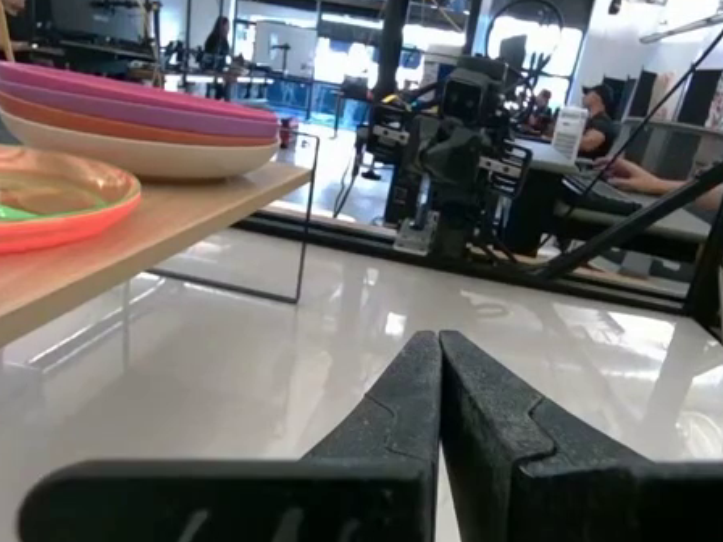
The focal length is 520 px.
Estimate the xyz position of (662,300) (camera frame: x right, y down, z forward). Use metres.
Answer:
(0.457, 0.045, 0.766)

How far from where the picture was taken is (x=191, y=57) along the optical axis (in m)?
4.454

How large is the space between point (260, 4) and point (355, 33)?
0.822m

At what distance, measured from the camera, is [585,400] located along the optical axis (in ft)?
1.547

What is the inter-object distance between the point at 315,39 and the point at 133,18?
1518 millimetres

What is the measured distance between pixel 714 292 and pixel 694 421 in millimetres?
328

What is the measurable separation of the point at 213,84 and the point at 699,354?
4.560m

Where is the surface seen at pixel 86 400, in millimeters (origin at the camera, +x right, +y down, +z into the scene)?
(-193, 91, 376)

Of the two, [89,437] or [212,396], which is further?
[212,396]

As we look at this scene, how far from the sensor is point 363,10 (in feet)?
13.950

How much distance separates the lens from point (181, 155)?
0.350 m

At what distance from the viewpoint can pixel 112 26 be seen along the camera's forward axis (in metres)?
4.357

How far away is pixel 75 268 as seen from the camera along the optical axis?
0.228 m

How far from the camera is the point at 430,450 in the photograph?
0.061 metres

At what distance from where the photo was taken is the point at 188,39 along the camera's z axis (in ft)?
14.375

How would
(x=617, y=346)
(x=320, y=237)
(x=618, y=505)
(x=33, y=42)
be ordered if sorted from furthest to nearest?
(x=33, y=42) → (x=320, y=237) → (x=617, y=346) → (x=618, y=505)

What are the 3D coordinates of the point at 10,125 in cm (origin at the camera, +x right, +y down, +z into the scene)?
(-22.4, -9.3, 34.4)

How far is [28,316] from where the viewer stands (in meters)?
0.194

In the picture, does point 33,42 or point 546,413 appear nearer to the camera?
point 546,413

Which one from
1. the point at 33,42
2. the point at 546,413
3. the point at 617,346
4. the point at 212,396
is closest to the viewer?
the point at 546,413

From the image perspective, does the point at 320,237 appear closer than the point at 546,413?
No

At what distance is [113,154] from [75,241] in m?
0.102

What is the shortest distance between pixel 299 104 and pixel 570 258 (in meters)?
4.109
